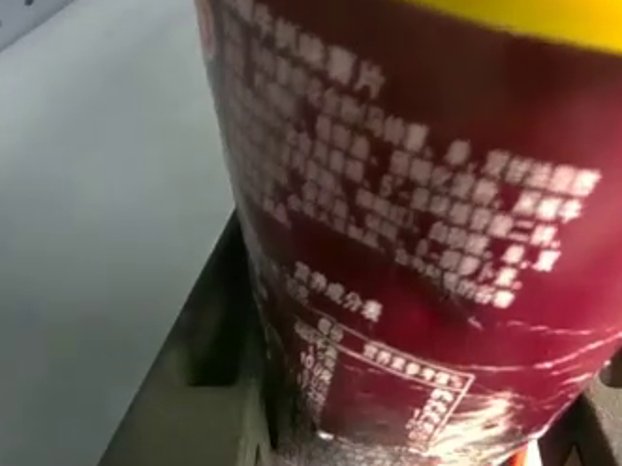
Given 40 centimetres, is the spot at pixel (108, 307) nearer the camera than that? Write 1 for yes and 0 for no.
1

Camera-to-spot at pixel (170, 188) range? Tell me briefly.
Around 27.4 centimetres.

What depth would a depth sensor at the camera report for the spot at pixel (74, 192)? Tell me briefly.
About 26.8 centimetres from the camera.

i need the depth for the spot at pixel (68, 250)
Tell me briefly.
Somewhere near 25.1 centimetres.

